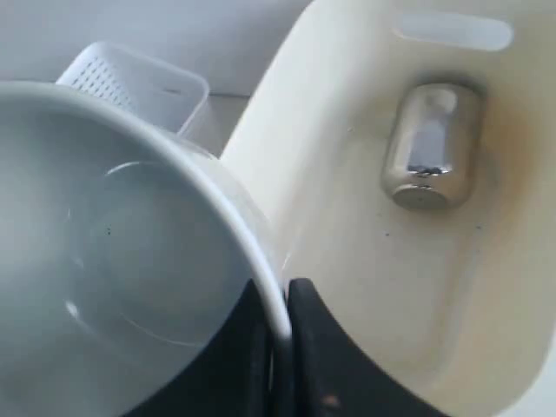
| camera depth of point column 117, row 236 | 5.8 inches |
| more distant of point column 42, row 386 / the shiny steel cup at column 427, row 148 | The shiny steel cup at column 427, row 148 |
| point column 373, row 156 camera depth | 14.8 inches |
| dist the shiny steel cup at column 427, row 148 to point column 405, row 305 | 4.6 inches |
